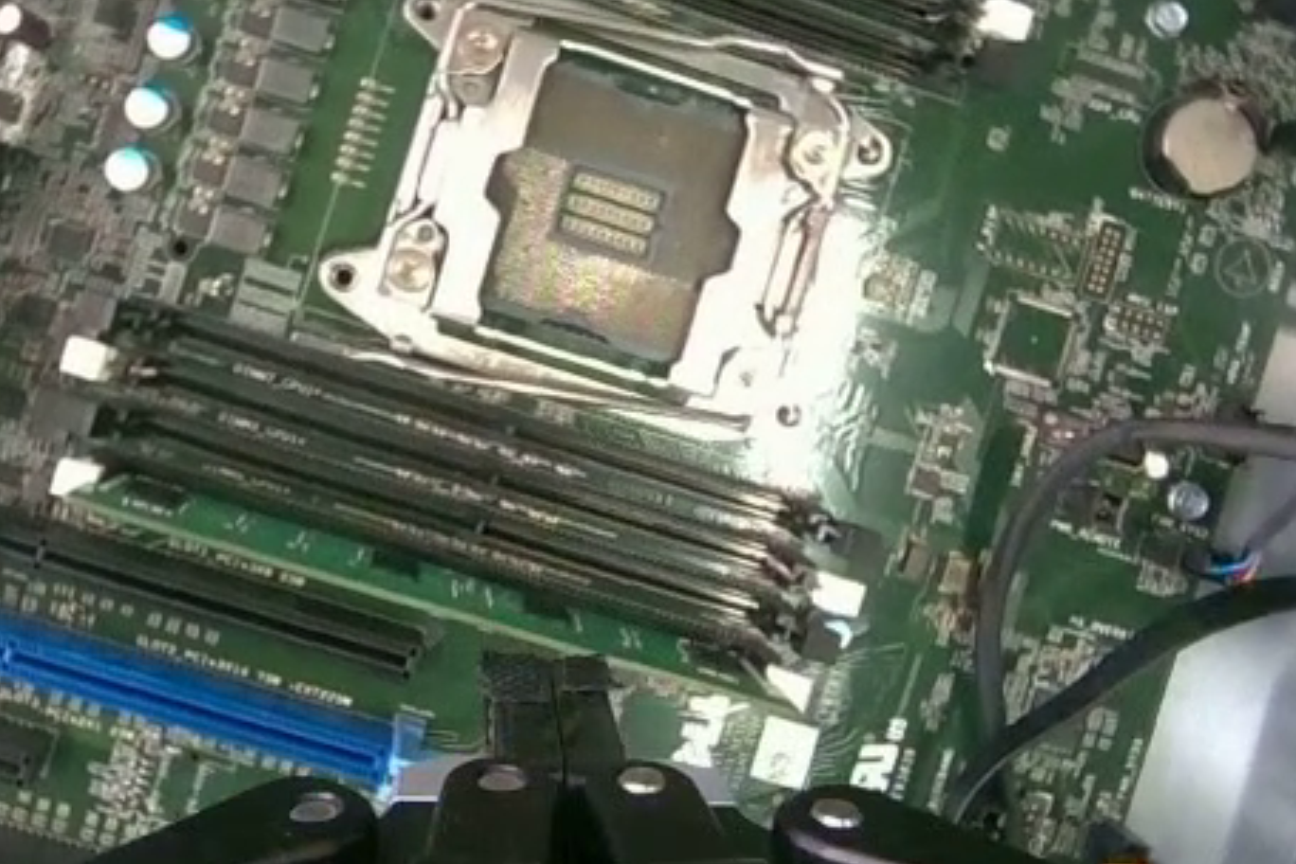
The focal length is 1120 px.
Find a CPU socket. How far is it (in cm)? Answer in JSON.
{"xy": [618, 194], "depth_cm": 22.5}
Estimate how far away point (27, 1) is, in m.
0.22
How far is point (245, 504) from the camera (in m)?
0.22
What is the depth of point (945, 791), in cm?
23.2
